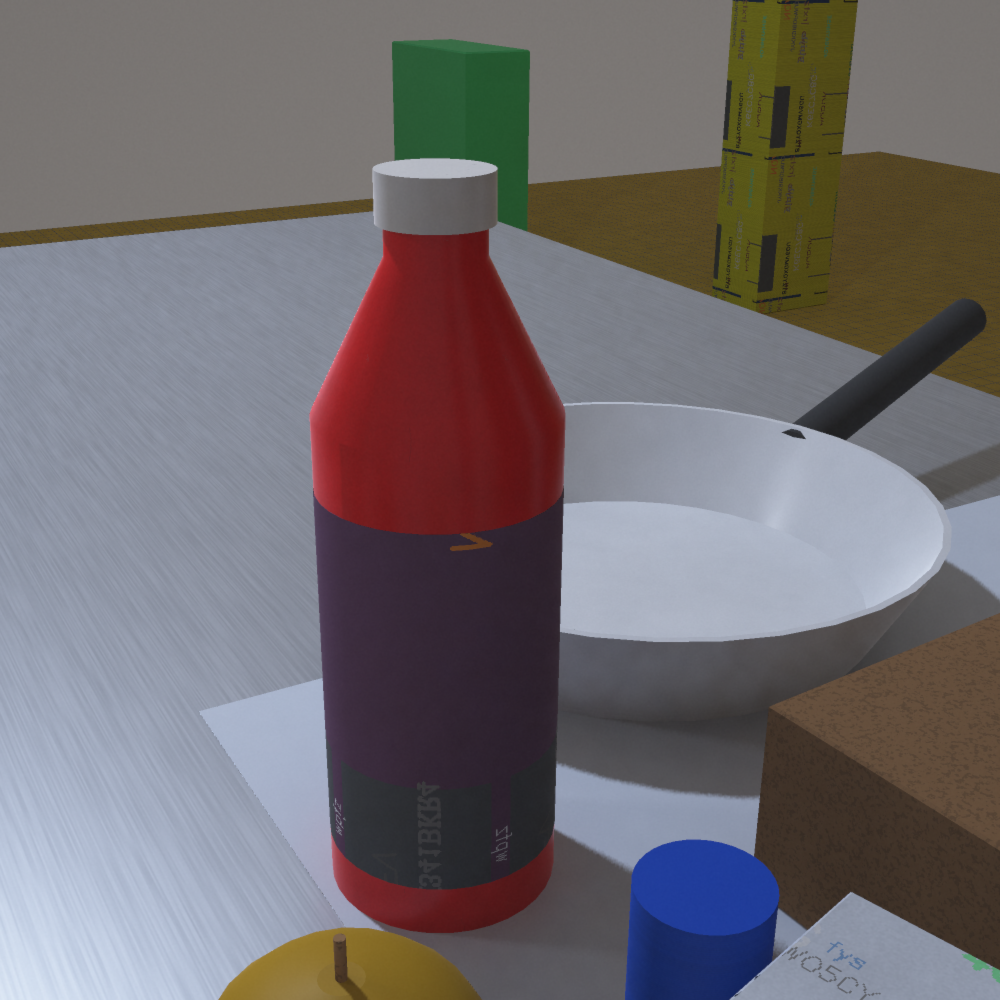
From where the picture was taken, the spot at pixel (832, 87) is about 136.6 in away.
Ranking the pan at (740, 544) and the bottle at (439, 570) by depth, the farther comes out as the pan.
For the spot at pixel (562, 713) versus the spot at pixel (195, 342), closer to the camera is the spot at pixel (562, 713).
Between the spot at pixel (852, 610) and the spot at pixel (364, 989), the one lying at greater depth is the spot at pixel (852, 610).
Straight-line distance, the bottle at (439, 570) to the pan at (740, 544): 11.7 in.
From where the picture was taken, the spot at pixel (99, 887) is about 15.2 in away.
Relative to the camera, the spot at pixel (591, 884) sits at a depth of 15.3 in.
